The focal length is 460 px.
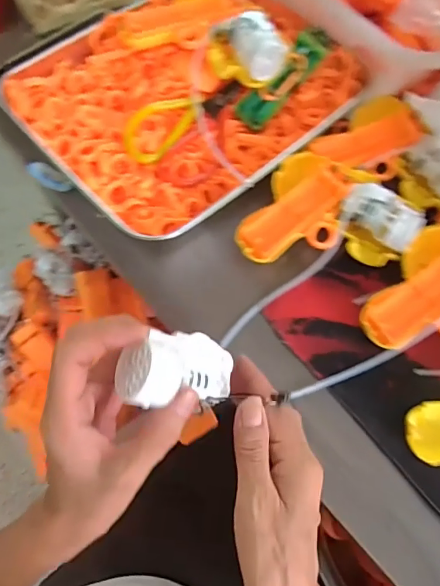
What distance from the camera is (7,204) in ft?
4.047

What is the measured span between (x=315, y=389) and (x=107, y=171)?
10.18 inches

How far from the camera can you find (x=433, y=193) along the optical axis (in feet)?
1.409

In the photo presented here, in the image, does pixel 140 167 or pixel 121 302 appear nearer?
pixel 140 167

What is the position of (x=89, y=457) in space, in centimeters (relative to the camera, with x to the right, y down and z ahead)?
(-6.9, 8.8, 24.2)

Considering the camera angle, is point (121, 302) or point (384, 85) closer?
point (384, 85)

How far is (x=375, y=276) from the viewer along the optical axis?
41.1 centimetres

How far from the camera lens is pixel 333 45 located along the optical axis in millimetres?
465

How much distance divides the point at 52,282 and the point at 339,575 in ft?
1.518

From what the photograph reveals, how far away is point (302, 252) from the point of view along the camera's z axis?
1.394 feet

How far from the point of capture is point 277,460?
0.858 ft

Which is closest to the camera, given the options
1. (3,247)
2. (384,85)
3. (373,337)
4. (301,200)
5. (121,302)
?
(373,337)

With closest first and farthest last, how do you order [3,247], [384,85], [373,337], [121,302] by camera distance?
[373,337]
[384,85]
[121,302]
[3,247]

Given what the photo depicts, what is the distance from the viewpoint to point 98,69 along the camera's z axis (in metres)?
0.461

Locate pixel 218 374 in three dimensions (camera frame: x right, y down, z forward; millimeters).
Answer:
(-1, 49, 271)

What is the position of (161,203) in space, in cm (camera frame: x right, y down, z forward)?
(-5.1, -7.8, 40.0)

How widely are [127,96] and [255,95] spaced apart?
0.125m

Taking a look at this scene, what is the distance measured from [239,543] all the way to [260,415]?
0.068m

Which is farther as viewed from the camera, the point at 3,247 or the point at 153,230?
the point at 3,247

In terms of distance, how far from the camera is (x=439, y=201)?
0.424m

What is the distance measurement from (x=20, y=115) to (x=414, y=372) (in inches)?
16.55

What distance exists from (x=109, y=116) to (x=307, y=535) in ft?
1.259

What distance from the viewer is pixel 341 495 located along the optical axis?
34.2 cm
